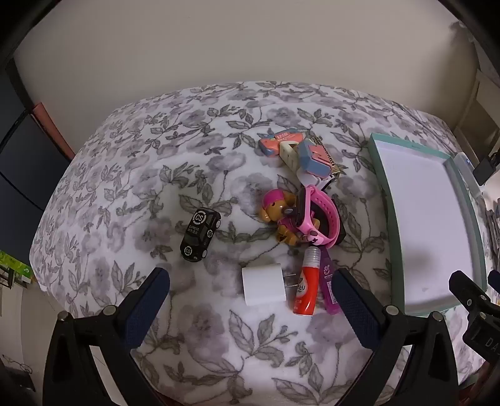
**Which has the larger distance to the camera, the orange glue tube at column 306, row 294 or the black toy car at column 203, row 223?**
The black toy car

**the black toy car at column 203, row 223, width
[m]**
0.03 m

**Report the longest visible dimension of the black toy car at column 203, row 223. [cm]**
7 cm

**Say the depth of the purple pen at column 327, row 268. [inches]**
8 in

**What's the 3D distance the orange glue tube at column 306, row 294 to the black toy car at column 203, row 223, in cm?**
14 cm

